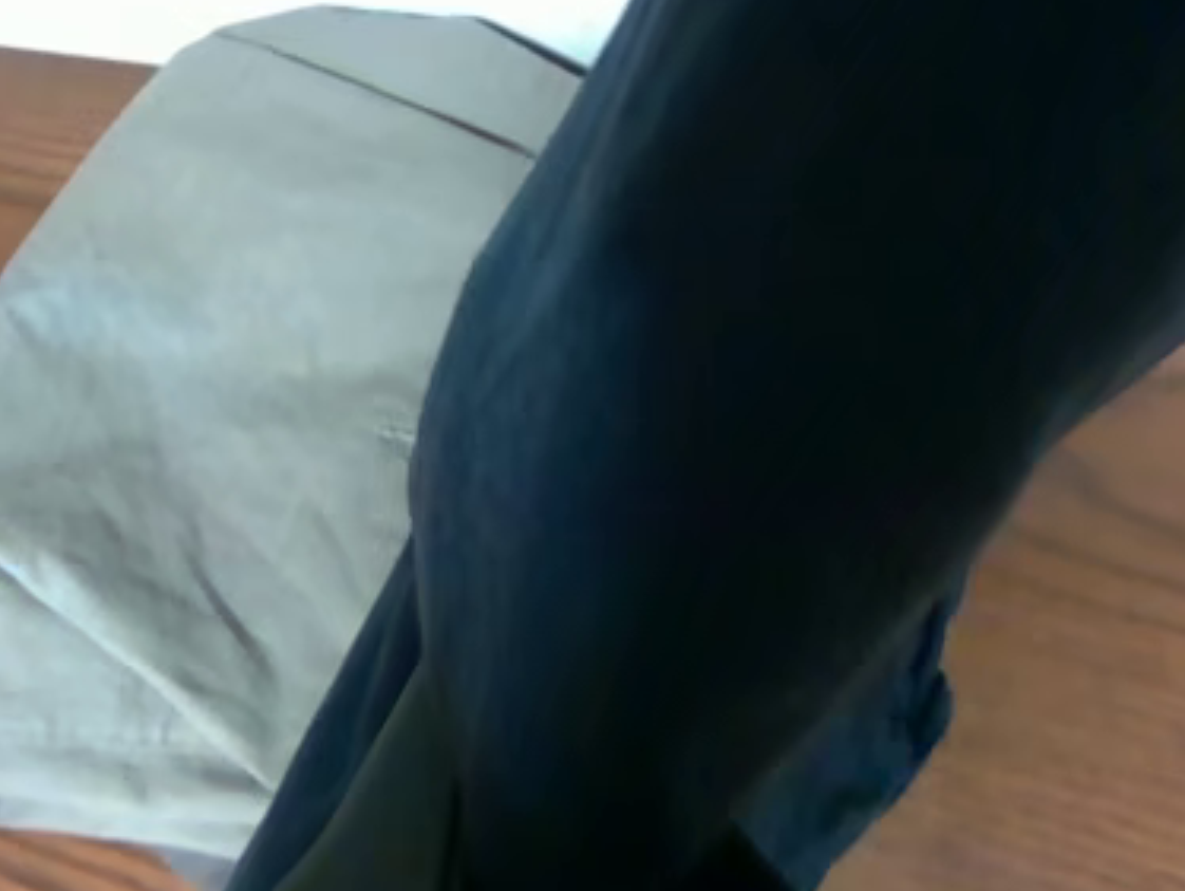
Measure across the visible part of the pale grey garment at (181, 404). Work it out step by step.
Actual span ≈ 28.2 cm
Opposite edges: (22, 826), (331, 10)
Span in the image = √((331 − 22)² + (826 − 10)²) = 873 px
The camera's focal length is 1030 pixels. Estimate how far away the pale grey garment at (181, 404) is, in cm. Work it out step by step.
Distance from the camera = focal length × actual span / span in the image = 1030 × 28.2 / 873 = 33.3 cm
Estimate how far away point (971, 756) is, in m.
0.319
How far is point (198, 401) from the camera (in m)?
0.330
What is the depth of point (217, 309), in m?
0.344
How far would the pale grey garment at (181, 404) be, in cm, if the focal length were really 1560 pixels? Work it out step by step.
Distance from the camera = focal length × actual span / span in the image = 1560 × 28.2 / 873 = 50.4 cm
